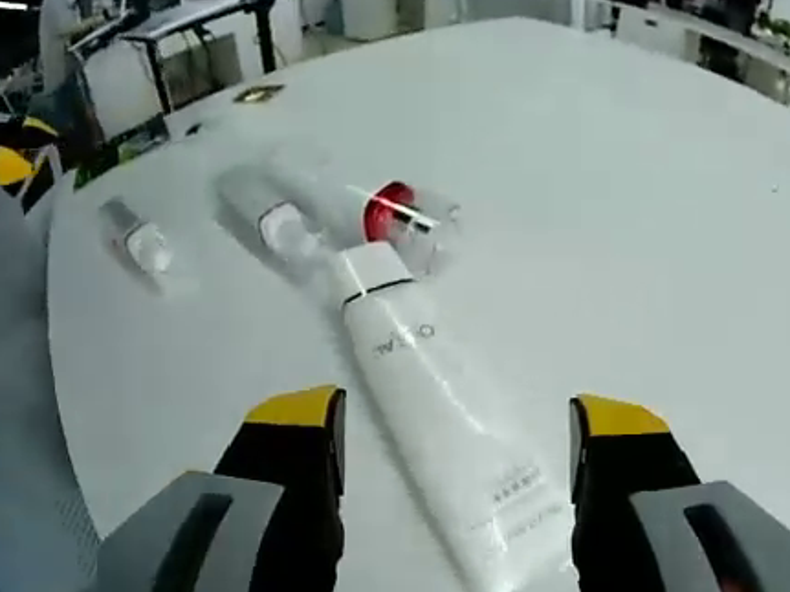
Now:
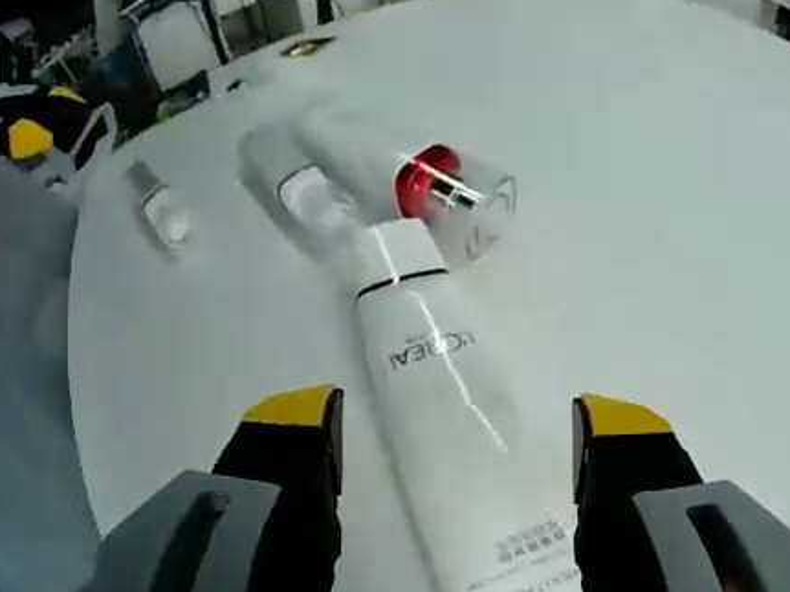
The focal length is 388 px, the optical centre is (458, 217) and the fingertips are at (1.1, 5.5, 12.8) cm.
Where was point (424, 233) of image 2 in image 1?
[390, 252]
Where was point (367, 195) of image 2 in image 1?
[337, 226]
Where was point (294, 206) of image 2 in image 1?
[272, 238]
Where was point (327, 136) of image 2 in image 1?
[297, 176]
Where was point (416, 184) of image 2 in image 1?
[380, 216]
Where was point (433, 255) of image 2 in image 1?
[399, 268]
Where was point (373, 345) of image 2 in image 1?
[361, 348]
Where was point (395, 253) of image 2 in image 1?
[362, 271]
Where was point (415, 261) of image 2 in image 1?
[384, 274]
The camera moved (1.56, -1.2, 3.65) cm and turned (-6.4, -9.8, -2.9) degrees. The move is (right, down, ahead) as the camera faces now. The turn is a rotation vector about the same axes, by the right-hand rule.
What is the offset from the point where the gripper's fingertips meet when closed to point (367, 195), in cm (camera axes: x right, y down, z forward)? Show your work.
Match in image 1: (337, 226)
Lens distortion: small
Without the rotation = (337, 226) rotated by (6.4, 9.8, 2.9) degrees = (407, 179)
Parallax in x = 407 − 367 = 40 px
Pixels from centre = 407 − 458 = -51 px
Depth = (focal length × move right − pixels from centre × move ahead) ÷ parallax = (388 × 1.56 − (-51) × 3.65) ÷ 40 = (605.28 − (-186.15)) ÷ 40 = 791.43 ÷ 40 = 19.8 cm
Right of the camera = (x − centre x) × depth ÷ focal length = (367 − 458) × 19.8 ÷ 388 = -4.6 cm
Down from the camera = (y − centre y) × depth ÷ focal length = (195 − 217) × 19.8 ÷ 388 = -1.1 cm
Offset = (right, down, depth) − fingertips = (-4.6, -1.1, 19.8) − (1.1, 5.5, 12.8) = (-5.7, -6.6, 7.0) cm
If I closed now, would that point be between the fingertips? no
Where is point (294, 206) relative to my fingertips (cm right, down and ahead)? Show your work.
Match in image 1: (272, 238)
Lens distortion: too large to triangulate
Depth by eye ≈ 20.1 cm
Right of the camera ≈ -9.1 cm
Down from the camera ≈ -0.6 cm
Offset = (right, down, depth) − fingertips = (-9.1, -0.6, 20.1) − (1.1, 5.5, 12.8) = (-10.2, -6.1, 7.3) cm
If I closed now, would that point be between the fingertips? no
